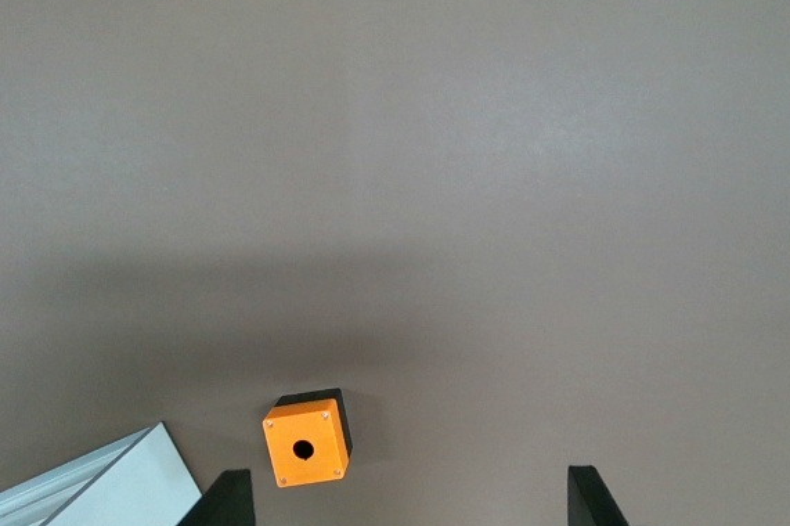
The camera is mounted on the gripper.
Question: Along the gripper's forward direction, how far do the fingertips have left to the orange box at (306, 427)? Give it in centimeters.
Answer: approx. 37.8 centimeters

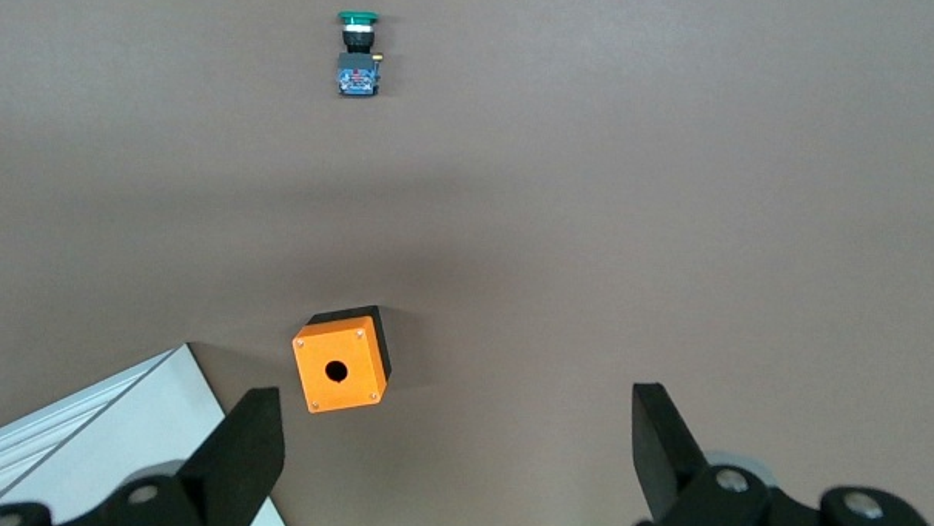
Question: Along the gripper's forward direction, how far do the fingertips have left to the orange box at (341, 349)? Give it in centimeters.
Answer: approx. 39.4 centimeters

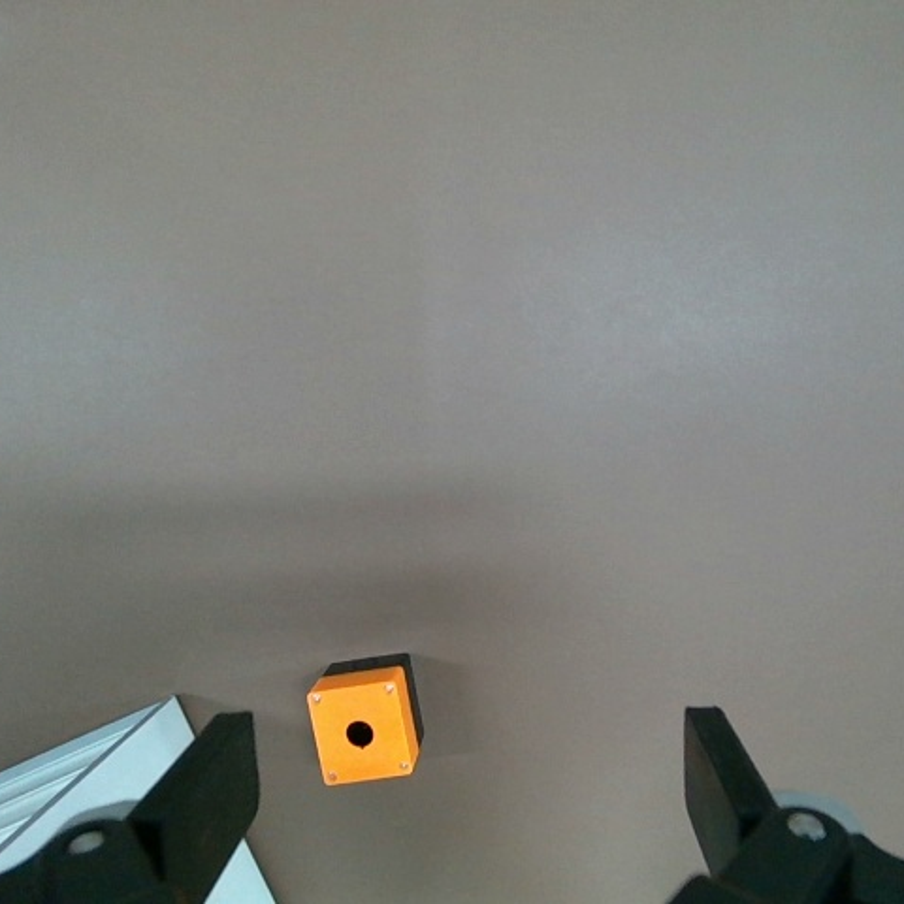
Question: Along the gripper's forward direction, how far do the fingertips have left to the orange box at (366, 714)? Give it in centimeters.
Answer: approx. 39.1 centimeters

